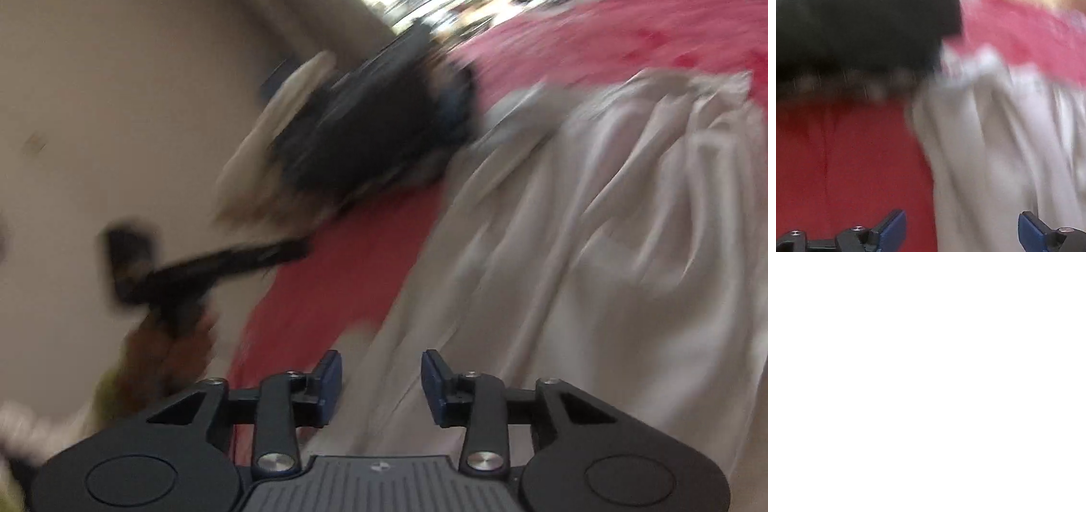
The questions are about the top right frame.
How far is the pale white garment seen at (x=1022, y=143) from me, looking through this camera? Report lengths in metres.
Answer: About 0.409 metres from the camera.
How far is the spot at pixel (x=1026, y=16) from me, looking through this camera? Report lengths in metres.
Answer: About 0.850 metres from the camera.
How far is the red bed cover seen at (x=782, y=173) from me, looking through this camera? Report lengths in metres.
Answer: About 0.287 metres from the camera.
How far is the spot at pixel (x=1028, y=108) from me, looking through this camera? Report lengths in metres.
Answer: About 0.451 metres from the camera.
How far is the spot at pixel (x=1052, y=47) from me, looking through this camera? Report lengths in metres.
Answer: About 0.729 metres from the camera.
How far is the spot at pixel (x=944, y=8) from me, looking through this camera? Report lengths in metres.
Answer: About 0.354 metres from the camera.
